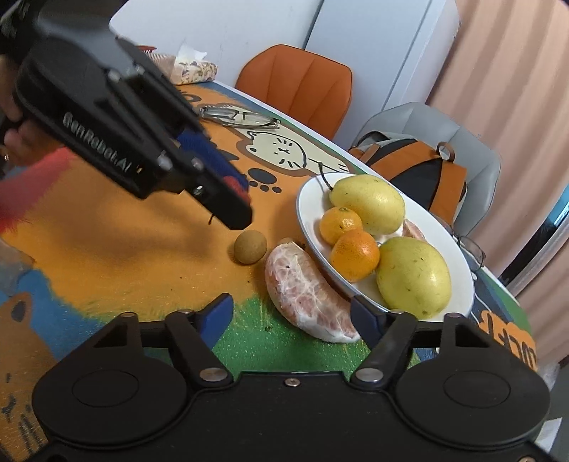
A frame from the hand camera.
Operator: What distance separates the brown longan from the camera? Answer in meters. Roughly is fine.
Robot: 0.20
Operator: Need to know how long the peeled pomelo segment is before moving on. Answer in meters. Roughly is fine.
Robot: 0.08
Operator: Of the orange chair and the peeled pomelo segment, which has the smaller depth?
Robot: peeled pomelo segment
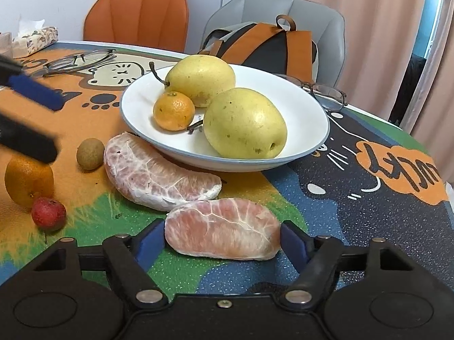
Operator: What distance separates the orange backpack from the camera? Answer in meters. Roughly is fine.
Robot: 0.64
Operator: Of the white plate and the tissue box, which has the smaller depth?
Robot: white plate
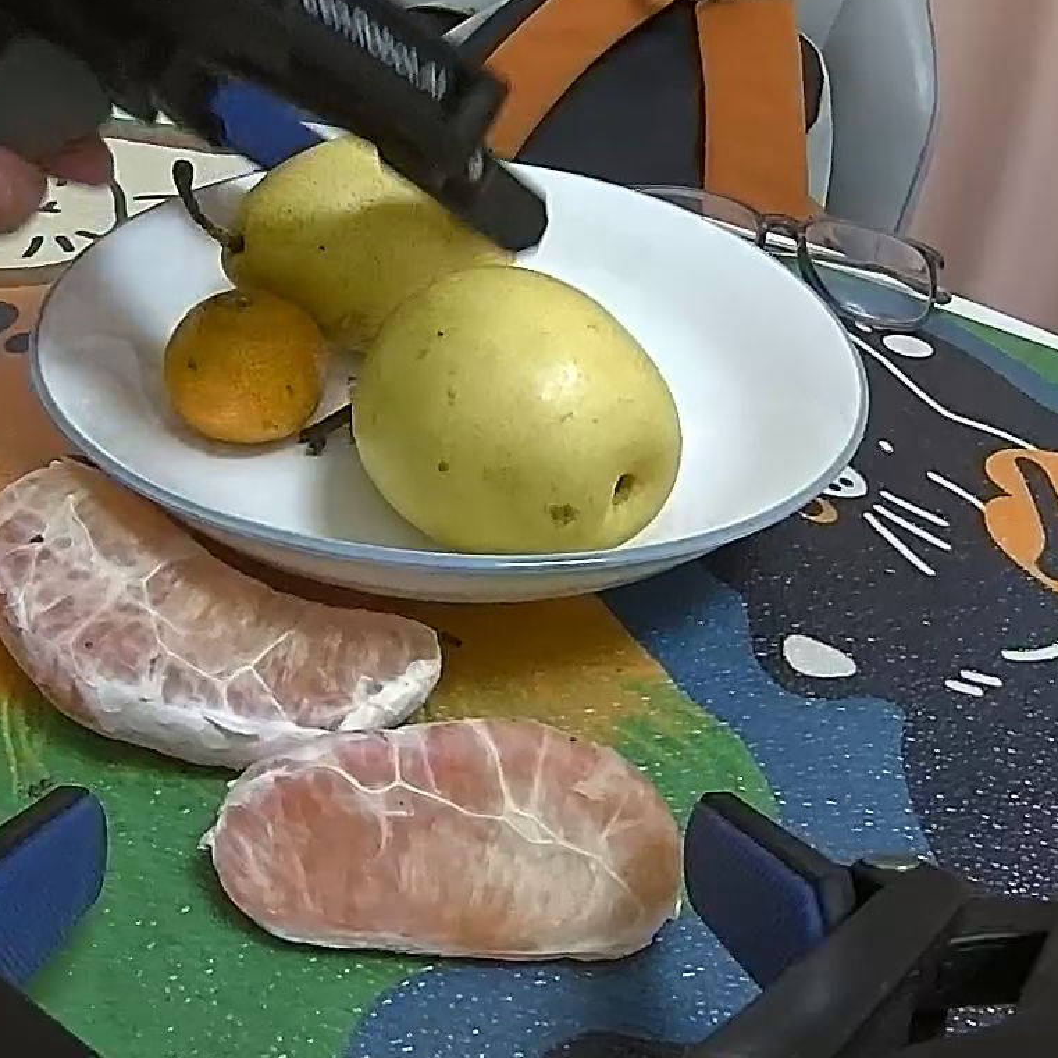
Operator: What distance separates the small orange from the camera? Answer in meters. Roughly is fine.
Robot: 0.24
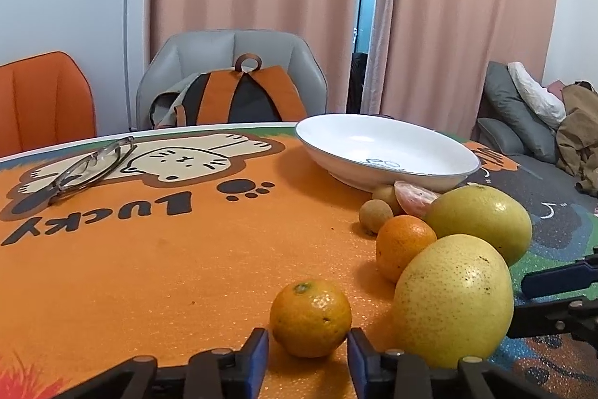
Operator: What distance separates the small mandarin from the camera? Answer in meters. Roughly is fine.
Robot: 0.15
